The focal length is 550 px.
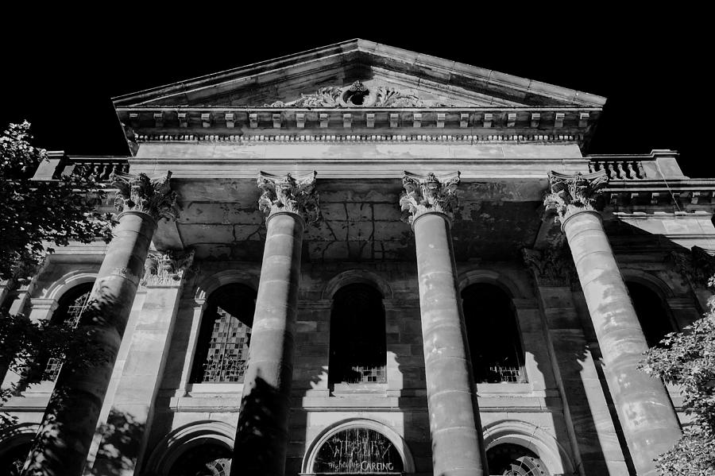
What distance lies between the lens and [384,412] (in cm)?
1479

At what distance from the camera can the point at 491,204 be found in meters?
16.0

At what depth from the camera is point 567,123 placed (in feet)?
52.1

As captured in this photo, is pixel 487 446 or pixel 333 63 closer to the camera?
pixel 487 446

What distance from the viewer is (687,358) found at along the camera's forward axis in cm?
952

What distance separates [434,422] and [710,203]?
1318cm

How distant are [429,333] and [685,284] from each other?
31.7 ft

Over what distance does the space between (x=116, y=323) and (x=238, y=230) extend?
18.8ft

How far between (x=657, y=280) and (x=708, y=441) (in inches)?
357

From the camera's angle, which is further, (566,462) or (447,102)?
(447,102)

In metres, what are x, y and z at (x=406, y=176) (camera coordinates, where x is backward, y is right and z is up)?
(-14.60, 1.29, 1.61)

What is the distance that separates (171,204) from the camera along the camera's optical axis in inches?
591

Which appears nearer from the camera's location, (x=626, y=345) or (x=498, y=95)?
(x=626, y=345)

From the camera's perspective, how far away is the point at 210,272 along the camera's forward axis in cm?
1800

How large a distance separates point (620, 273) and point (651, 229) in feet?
19.1

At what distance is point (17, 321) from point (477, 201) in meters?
11.4

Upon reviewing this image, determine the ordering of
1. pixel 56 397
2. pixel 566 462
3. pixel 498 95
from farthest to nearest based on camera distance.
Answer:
pixel 498 95
pixel 566 462
pixel 56 397

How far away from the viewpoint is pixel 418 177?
1474 centimetres

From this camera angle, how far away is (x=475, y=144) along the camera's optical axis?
15742mm

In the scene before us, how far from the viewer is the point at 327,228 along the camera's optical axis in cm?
1700

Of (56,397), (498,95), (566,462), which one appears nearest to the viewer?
(56,397)

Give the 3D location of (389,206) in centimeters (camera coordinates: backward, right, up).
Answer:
(-1612, 94, 93)

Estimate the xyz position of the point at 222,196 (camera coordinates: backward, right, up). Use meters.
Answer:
(-15.52, -3.80, 1.16)
